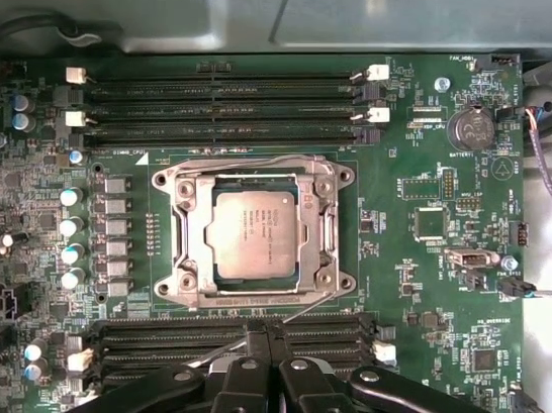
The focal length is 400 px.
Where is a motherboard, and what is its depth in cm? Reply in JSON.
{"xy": [161, 200], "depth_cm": 20.4}
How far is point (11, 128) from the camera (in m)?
0.201
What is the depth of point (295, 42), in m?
0.194
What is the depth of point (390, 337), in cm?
19.0
